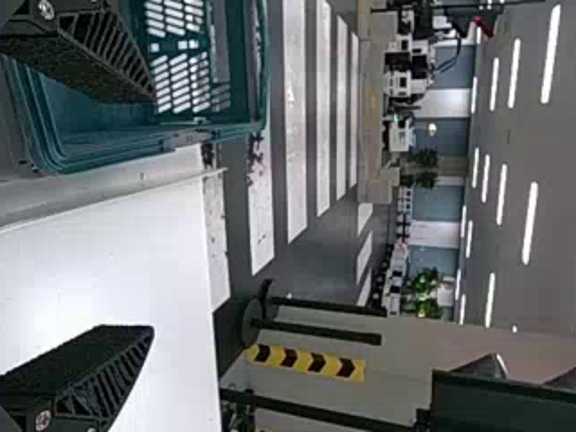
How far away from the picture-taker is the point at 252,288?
272.5 cm

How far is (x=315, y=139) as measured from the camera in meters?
3.97

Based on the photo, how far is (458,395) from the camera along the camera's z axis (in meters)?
1.56

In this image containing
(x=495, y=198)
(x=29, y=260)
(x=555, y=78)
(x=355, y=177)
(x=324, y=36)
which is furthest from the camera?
(x=495, y=198)

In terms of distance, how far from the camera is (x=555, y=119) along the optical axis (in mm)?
4897

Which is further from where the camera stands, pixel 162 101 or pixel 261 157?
pixel 261 157

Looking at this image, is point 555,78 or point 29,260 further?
point 555,78

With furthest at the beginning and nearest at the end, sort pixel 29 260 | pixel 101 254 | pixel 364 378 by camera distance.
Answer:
1. pixel 364 378
2. pixel 101 254
3. pixel 29 260

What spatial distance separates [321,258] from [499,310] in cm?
490.5

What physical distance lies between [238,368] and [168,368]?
2.14 m

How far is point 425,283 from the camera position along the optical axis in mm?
10337

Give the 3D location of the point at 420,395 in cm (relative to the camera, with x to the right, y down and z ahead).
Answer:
(79.4, 107.3, 230.4)

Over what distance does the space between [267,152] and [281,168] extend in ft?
1.10

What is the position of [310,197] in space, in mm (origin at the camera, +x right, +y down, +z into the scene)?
(230, -191, 3920)

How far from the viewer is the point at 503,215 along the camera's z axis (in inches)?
299.63

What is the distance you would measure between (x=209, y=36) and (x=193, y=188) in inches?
9.09

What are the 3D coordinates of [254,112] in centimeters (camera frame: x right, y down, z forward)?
(-3.8, -11.9, 44.8)

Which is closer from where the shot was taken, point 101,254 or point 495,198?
point 101,254

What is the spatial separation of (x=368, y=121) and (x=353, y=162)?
121.4 cm

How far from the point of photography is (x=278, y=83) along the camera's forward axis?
2.91 m

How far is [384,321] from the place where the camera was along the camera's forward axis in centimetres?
300.6

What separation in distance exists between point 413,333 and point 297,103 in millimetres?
2077

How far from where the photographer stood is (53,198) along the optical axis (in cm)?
35.2
